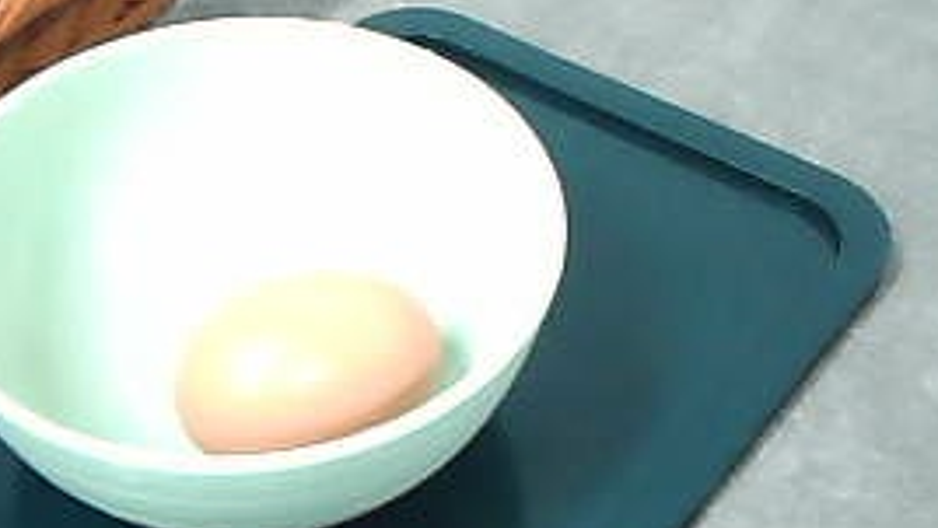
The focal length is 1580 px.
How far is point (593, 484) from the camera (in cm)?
34.9
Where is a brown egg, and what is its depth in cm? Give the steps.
Position in the image: (313, 361)
Endpoints: (176, 381), (441, 337)
Size in pixels = √((441 − 176)² + (381 − 337)²) = 269 px
Real size ≈ 5.7 cm
Depth = focal length × real size ÷ size in pixels = 1580 × 5.7 ÷ 269 = 33.5 cm
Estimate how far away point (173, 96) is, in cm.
36.5
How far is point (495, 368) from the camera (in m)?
0.296
